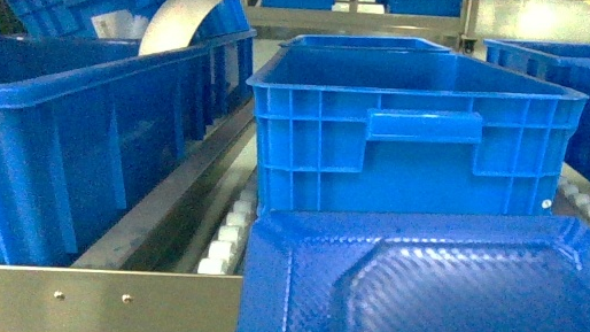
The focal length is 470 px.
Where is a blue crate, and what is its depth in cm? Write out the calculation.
Location: (413, 144)
Endpoints: (257, 123), (574, 126)
Apparent size = √((574 - 257)² + (126 - 123)²) = 317 px
Physical size ≈ 29.5 cm
Depth = focal length × physical size / apparent size = 470 × 29.5 / 317 = 43.7 cm
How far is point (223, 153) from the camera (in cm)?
71.6
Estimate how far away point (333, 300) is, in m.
0.074
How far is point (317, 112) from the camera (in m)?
0.415
